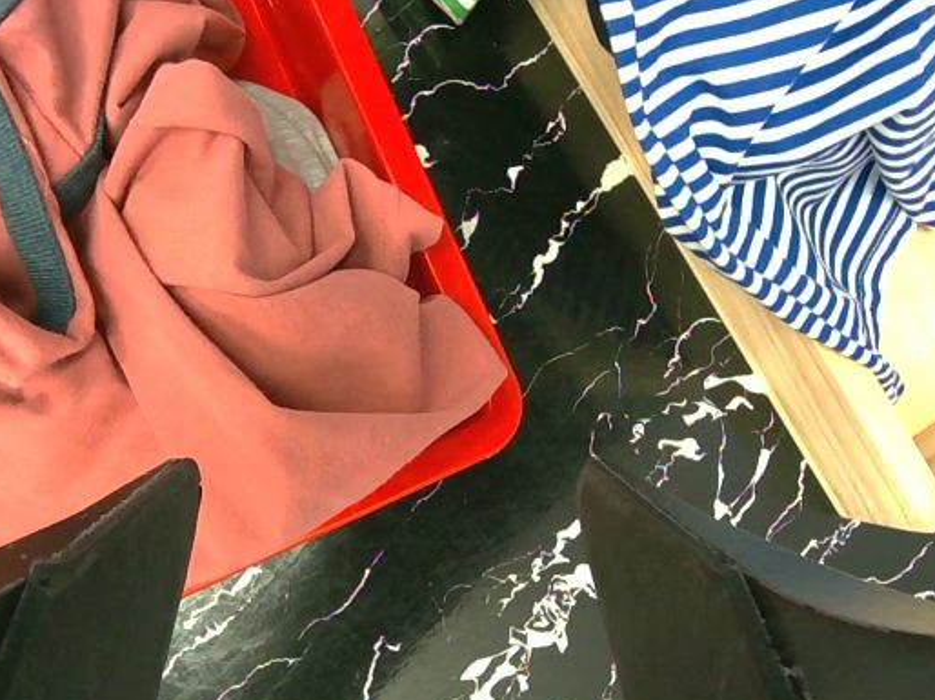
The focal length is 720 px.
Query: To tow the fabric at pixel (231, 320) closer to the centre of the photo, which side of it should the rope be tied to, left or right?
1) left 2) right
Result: 2)
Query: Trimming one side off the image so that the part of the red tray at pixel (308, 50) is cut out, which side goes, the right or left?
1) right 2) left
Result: 2)
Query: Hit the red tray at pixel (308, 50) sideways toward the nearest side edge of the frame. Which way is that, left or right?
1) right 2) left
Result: 2)
